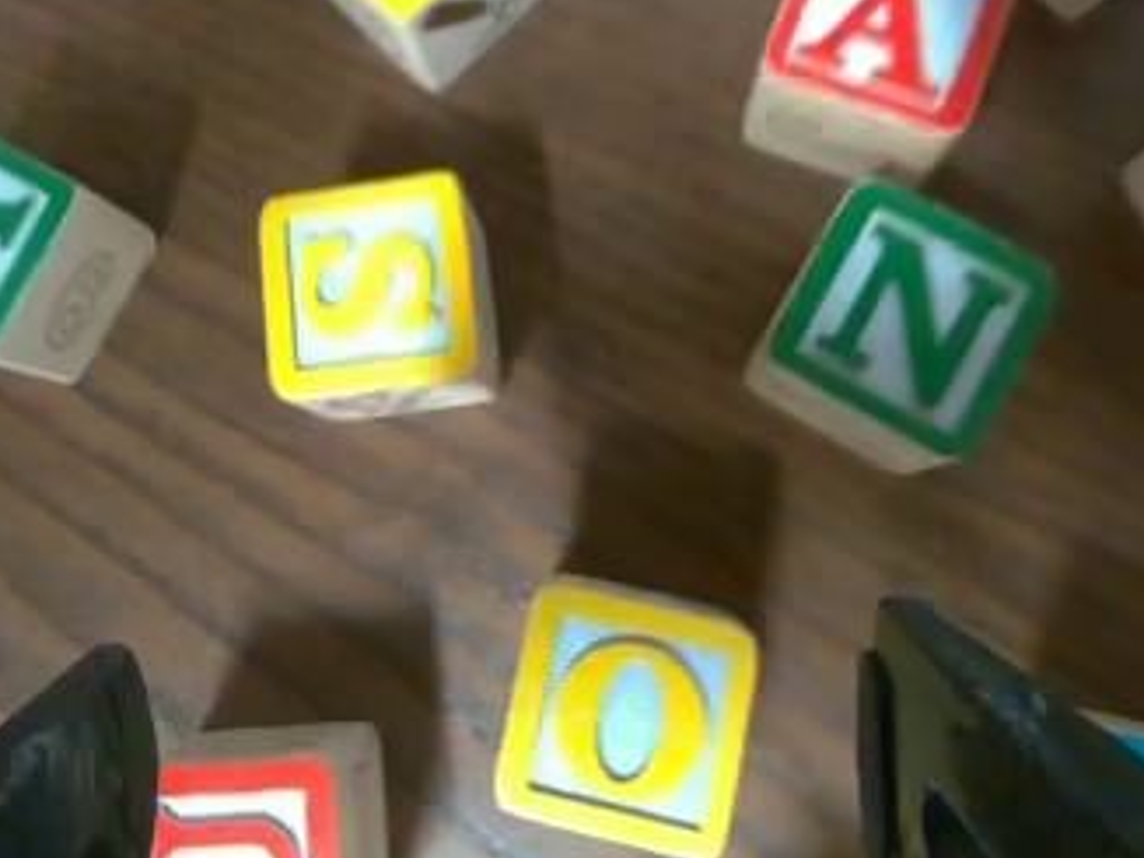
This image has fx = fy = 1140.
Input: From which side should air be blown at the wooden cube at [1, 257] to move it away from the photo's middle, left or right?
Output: Right
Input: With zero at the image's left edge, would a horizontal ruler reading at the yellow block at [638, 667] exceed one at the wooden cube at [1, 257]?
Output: Yes
